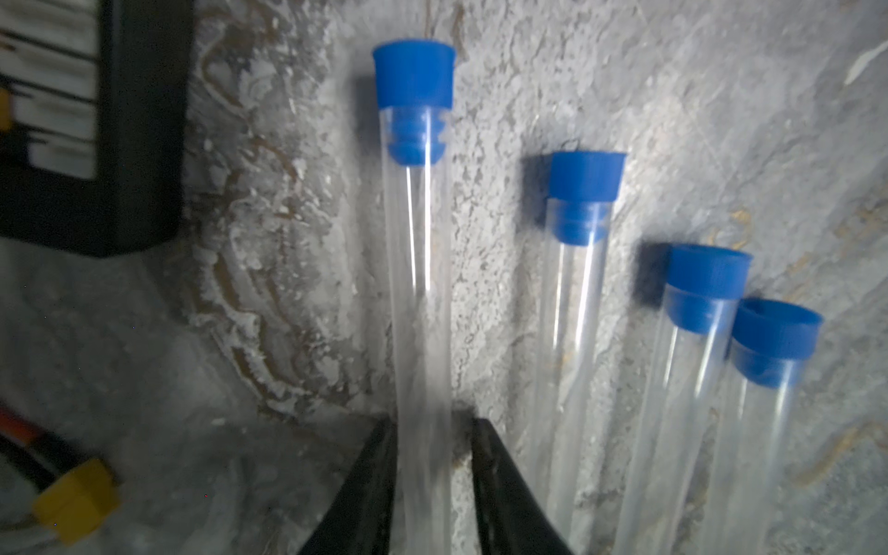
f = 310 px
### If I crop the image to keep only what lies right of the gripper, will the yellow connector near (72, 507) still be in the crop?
No

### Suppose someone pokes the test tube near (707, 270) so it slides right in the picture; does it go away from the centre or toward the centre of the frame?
Away from the centre

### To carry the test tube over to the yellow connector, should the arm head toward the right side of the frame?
No

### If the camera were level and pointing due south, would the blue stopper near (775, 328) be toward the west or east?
West

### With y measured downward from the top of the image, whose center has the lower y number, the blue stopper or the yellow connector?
The blue stopper

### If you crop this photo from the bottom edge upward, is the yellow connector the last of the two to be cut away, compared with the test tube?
No

